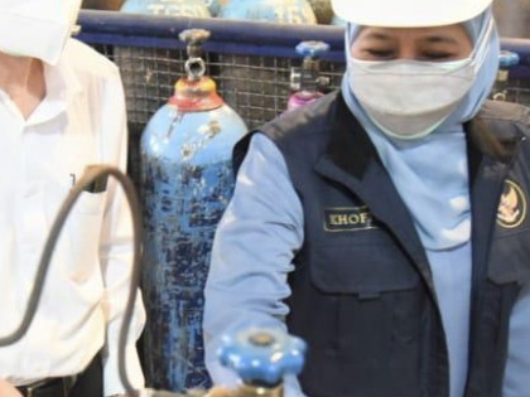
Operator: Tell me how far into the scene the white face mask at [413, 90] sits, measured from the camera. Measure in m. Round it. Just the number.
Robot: 1.4
